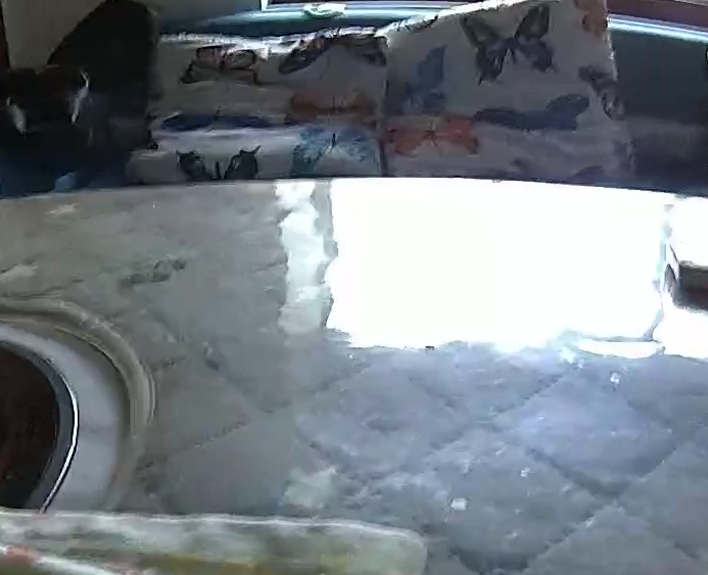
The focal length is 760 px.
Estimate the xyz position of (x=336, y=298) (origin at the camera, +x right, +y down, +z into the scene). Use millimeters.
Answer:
(-8, 5, 352)

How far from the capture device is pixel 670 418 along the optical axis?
25.8cm

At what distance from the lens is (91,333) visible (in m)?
0.33

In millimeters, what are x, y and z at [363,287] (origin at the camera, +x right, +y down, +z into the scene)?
(4, 0, 365)

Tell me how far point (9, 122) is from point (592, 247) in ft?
4.44

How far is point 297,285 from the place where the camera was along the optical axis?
0.37 metres

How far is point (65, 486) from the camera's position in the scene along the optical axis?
227 mm

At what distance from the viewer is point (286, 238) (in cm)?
43.0

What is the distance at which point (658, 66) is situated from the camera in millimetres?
1802

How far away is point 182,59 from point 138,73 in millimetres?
116

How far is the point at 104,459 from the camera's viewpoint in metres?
0.24

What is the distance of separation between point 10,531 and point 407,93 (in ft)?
5.62

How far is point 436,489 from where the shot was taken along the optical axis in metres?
0.22

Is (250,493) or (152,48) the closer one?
(250,493)

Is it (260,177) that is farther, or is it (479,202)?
(260,177)

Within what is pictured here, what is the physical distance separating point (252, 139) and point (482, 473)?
1.58 metres

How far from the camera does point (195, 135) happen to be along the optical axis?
1.77 m

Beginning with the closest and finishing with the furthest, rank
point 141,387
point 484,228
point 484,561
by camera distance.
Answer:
point 484,561 < point 141,387 < point 484,228

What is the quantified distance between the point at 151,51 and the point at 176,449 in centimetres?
182.0

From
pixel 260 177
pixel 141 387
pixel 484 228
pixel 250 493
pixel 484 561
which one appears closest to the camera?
pixel 484 561

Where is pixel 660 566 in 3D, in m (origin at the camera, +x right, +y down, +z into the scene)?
(0.088, 0.074, 0.190)

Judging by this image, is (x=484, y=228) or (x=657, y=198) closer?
(x=484, y=228)

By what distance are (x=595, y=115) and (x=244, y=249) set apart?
154.3cm
